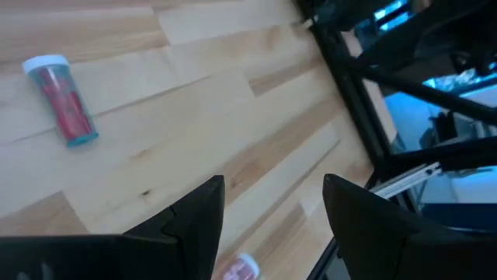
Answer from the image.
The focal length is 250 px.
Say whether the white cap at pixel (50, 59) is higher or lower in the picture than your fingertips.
higher
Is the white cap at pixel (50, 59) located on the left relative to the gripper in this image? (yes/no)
yes
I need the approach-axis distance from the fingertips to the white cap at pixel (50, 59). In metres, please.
0.083
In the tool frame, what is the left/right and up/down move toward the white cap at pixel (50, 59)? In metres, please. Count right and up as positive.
-0.148, 0.050
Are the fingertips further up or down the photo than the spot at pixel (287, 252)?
up
